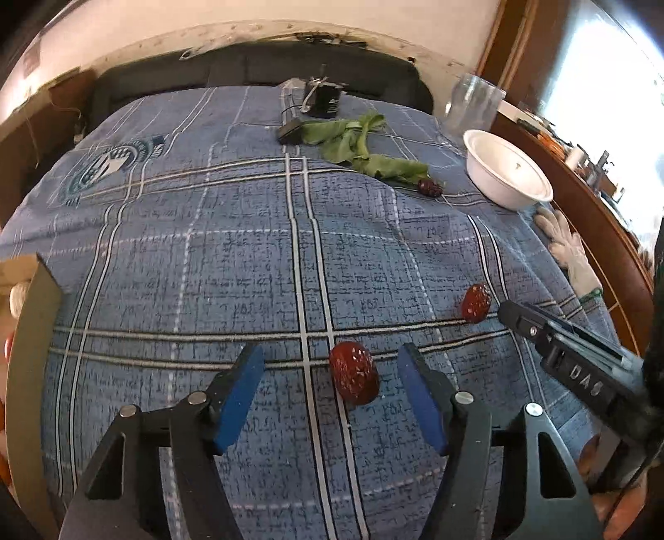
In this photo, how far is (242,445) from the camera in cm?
9.4

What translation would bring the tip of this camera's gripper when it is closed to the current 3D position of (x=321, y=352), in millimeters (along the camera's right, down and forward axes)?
(-5, 3, -1)

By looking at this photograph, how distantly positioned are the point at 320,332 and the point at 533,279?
21.0 centimetres

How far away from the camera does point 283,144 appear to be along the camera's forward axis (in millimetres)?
250

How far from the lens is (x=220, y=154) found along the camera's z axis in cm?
20.7

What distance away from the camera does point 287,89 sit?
41.3 centimetres

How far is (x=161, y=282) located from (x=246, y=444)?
10.6cm

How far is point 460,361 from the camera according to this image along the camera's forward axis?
0.455ft

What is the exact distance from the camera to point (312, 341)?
0.132 m

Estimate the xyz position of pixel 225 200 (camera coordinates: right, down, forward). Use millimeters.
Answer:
(-82, -62, 181)

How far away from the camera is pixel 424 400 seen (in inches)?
3.26

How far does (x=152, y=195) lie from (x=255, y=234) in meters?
0.111

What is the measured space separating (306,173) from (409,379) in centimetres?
17.6

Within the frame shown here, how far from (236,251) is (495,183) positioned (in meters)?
0.292

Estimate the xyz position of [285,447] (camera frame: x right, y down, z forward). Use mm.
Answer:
(-21, 77, 98)

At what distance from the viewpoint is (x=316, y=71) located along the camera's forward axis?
2.794 feet

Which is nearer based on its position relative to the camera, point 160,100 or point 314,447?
point 314,447

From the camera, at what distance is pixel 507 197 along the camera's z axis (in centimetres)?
24.8

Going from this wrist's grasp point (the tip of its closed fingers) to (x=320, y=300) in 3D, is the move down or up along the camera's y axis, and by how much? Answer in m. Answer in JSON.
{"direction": "up", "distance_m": 0.023}

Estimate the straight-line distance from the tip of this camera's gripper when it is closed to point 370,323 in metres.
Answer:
0.028

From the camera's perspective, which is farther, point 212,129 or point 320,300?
point 212,129

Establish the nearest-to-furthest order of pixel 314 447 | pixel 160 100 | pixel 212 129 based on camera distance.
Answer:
1. pixel 314 447
2. pixel 212 129
3. pixel 160 100

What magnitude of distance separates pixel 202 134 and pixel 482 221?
32.8 centimetres

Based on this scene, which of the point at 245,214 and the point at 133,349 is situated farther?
the point at 245,214

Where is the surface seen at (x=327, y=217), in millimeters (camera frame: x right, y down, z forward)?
(-2, -46, 189)

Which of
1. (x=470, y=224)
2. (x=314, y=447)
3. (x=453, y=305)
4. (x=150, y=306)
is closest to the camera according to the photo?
(x=314, y=447)

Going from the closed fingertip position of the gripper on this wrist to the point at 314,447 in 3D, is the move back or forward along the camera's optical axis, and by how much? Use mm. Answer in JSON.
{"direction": "back", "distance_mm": 31}
